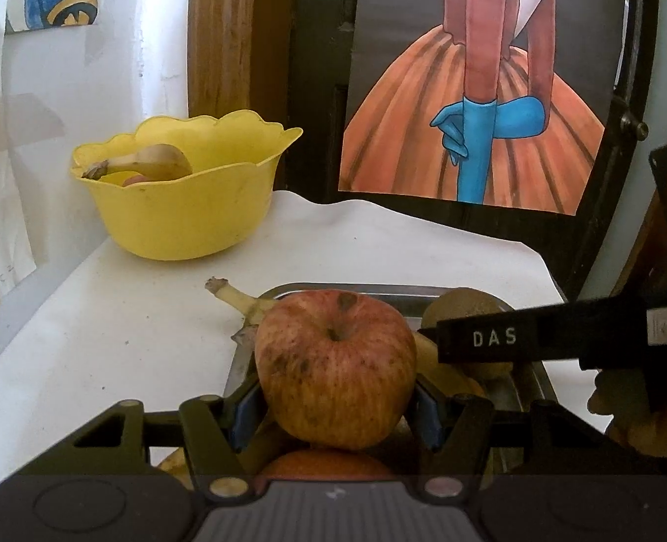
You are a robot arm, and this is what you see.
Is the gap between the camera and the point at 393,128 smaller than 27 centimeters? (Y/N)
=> N
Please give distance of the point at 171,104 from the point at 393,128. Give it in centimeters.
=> 39.9 centimeters
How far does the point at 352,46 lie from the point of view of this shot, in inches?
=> 21.3 inches
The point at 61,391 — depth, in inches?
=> 7.3 inches
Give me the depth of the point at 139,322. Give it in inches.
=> 9.8 inches
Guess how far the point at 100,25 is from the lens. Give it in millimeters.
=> 259 millimeters
